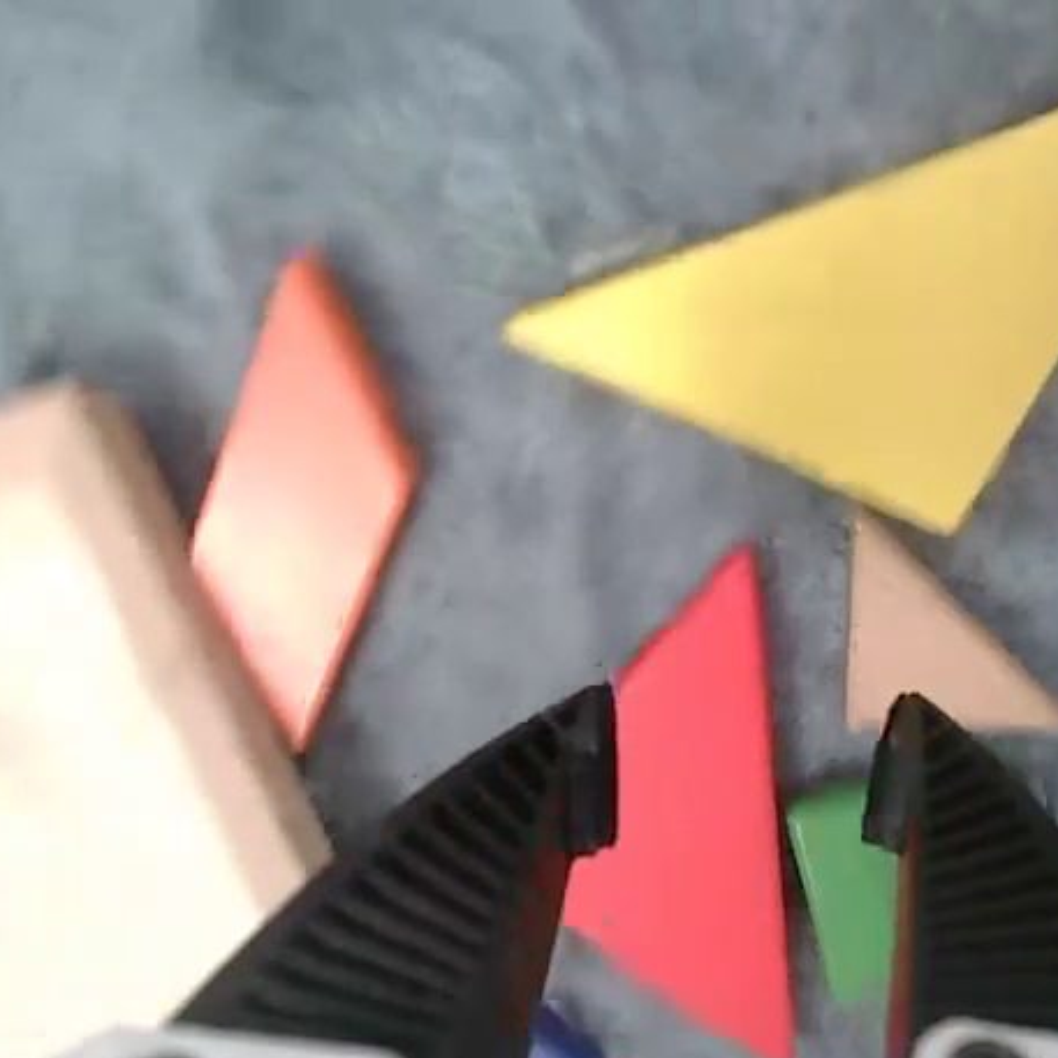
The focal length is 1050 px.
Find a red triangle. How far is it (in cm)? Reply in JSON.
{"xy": [684, 901], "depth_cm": 16.9}
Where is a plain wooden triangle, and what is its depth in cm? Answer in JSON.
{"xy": [915, 642], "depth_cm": 15.3}
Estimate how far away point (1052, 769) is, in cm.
16.5
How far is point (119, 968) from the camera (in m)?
0.182
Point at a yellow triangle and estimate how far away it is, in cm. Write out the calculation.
Pixel: (869, 336)
Edges: (867, 183), (980, 487)
Size in pixels = sqrt((980 - 867)^2 + (487 - 183)^2) = 324 px
True size ≈ 4.3 cm
Distance from the camera = focal length * true size / size in pixels = 1050 * 4.3 / 324 = 13.9 cm
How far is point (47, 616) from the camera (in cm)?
15.9
